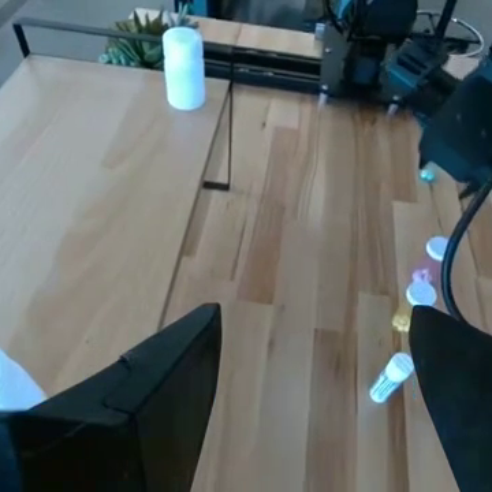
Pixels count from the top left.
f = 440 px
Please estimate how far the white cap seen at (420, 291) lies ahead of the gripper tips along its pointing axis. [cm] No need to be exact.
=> 27 cm
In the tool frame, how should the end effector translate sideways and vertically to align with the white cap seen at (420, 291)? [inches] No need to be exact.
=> 4 in to the right, then 5 in down
